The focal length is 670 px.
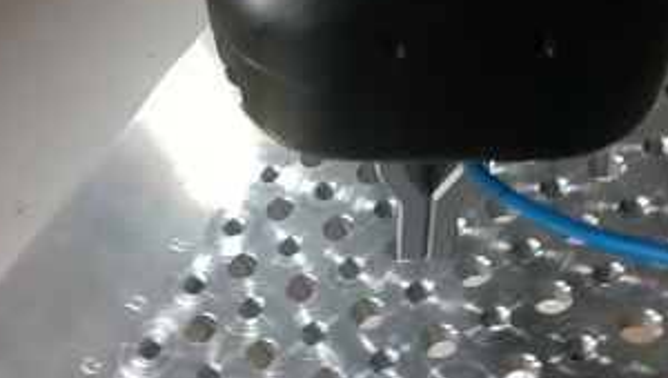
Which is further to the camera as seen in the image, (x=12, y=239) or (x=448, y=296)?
(x=12, y=239)

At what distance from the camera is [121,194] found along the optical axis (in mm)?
219

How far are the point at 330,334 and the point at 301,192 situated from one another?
47mm

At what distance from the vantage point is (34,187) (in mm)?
235

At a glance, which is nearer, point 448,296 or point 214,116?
point 448,296

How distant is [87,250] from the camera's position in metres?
0.209

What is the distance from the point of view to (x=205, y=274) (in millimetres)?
191

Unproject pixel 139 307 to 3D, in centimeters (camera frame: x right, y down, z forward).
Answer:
(-5.4, 3.3, 19.0)

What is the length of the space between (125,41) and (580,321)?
201 millimetres

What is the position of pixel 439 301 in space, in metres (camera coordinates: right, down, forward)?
(0.026, 0.028, 0.165)

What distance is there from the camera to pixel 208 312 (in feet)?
0.601

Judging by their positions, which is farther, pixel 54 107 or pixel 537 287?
pixel 54 107

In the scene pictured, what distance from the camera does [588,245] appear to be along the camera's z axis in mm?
163

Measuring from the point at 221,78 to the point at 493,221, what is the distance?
11.3cm

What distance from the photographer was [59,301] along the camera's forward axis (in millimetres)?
200

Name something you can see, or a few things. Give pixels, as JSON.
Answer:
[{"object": "blue cable", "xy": [608, 236]}]

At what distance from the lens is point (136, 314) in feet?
0.621

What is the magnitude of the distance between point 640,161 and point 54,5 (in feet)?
0.807
